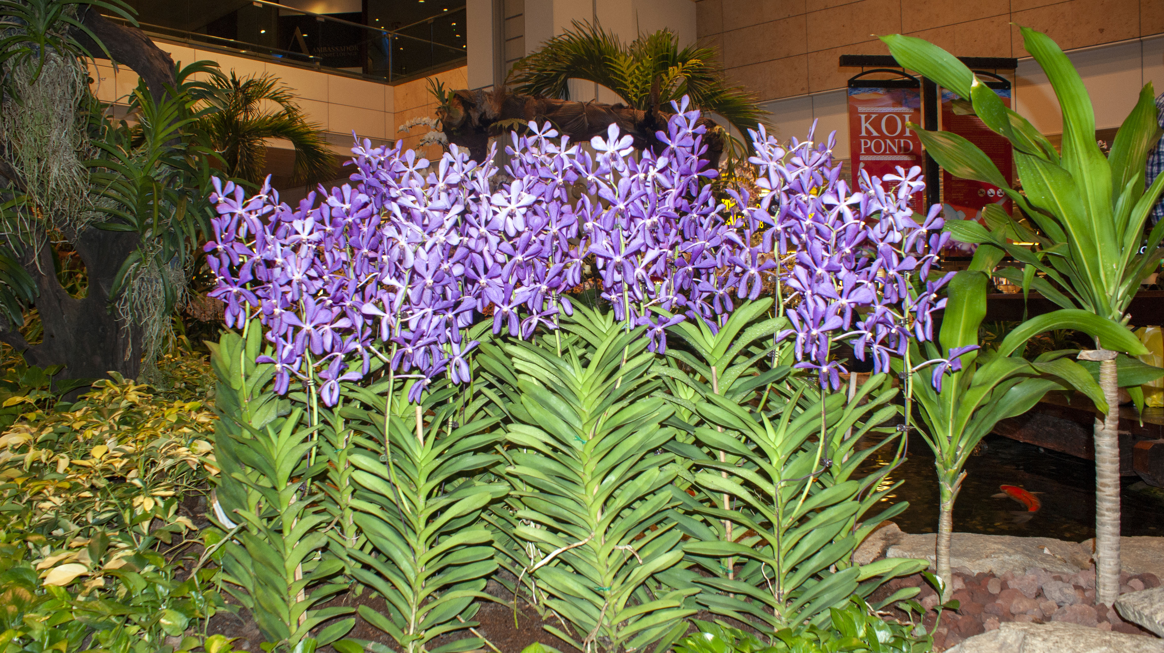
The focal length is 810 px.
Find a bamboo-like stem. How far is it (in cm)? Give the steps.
Location: (1108, 486)
Endpoints: (1108, 353), (1108, 604)
Size in the image = 604 − 353 = 251 px
Physical size ≈ 35.9 cm
Depth = focal length × physical size ÷ size in the image = 810 × 35.9 ÷ 251 = 115.9 cm
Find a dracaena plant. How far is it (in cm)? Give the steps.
Location: (991, 386)
Endpoints: (942, 591), (1037, 317)
Size in the image = √((1037 − 942)² + (591 − 317)²) = 290 px
Physical size ≈ 40.3 cm
Depth = focal length × physical size ÷ size in the image = 810 × 40.3 ÷ 290 = 112.6 cm
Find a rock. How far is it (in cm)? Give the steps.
Location: (997, 552)
Endpoints: (889, 547), (1162, 538)
Size in the image = √((1162 − 889)² + (547 − 538)²) = 273 px
Physical size ≈ 48.5 cm
Depth = focal length × physical size ÷ size in the image = 810 × 48.5 ÷ 273 = 143.9 cm
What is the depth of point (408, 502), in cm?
98.5
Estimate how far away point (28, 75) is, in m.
2.050
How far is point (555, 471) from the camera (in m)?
0.963
